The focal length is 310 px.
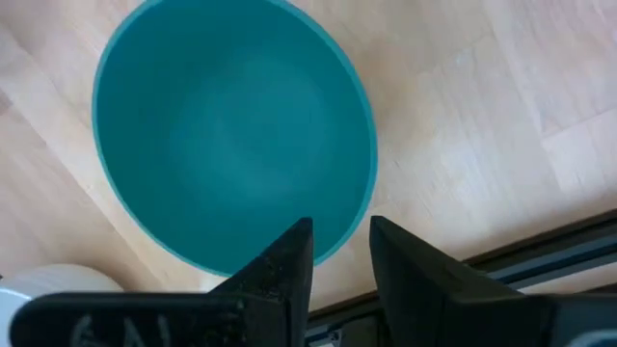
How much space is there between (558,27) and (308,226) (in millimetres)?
171

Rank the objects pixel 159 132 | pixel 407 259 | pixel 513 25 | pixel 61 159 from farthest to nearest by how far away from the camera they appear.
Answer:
pixel 61 159 → pixel 159 132 → pixel 513 25 → pixel 407 259

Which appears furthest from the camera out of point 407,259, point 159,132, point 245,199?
point 245,199

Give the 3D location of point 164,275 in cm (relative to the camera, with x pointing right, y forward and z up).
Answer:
(-13.5, 28.3, -9.2)

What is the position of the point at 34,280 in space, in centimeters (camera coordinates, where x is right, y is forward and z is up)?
(-21.7, 24.2, -8.2)

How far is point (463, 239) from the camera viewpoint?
0.21 metres

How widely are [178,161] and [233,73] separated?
2.62 inches

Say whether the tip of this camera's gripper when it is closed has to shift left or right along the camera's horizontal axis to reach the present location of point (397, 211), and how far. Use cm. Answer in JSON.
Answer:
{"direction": "right", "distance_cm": 4.8}

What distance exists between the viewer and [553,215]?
19.3 centimetres

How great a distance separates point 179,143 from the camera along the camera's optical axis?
203mm

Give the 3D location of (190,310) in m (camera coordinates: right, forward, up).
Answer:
(-0.014, 0.035, -0.015)

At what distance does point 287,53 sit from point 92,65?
0.15 metres

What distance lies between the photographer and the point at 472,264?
0.21 metres

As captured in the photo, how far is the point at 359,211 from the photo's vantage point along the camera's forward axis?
5.63 inches

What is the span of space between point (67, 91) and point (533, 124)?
1.059ft

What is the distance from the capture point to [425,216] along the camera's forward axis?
21.1cm

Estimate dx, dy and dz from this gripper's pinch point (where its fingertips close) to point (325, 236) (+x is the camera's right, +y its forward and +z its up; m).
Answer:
(-0.004, 0.054, -0.014)

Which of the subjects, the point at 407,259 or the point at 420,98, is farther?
the point at 420,98

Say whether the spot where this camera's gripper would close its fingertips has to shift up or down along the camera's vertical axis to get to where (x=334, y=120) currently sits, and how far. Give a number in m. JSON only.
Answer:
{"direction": "up", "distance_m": 0.051}

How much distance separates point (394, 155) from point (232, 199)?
11.2cm

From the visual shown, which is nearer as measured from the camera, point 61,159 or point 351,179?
point 351,179

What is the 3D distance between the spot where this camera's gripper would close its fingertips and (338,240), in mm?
44

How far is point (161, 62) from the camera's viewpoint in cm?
16.8

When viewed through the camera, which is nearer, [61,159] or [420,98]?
[420,98]

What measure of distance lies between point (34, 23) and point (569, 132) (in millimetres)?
360

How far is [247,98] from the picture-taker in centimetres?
20.6

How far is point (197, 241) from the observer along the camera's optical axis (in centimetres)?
18.6
